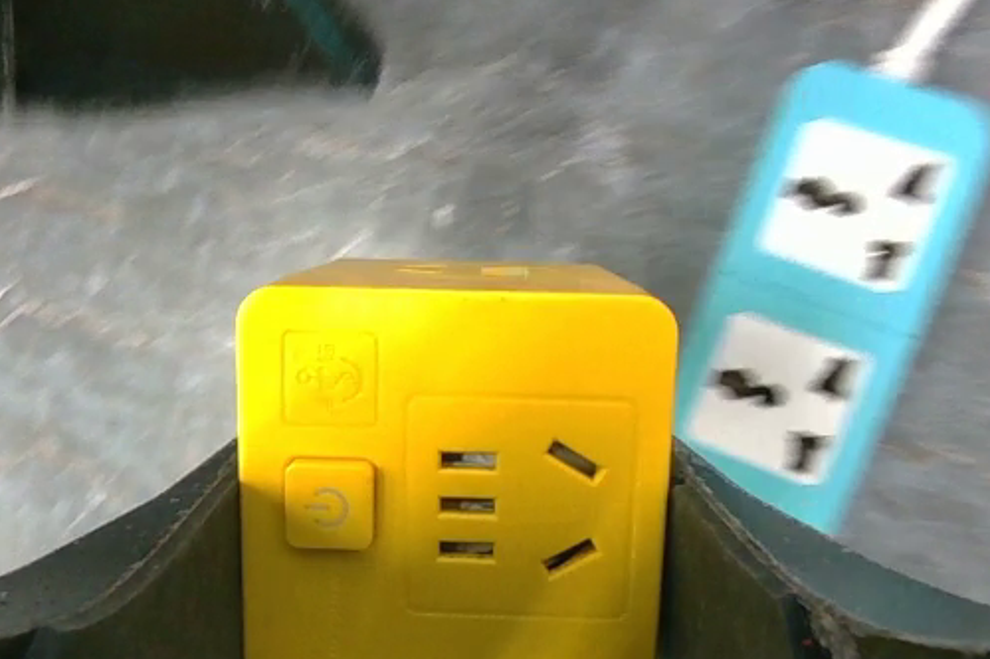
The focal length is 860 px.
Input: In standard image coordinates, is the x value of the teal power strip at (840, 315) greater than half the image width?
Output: yes
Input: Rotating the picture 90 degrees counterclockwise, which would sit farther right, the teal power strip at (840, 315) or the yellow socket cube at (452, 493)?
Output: the yellow socket cube
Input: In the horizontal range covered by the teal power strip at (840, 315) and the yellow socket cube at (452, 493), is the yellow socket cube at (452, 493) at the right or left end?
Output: left
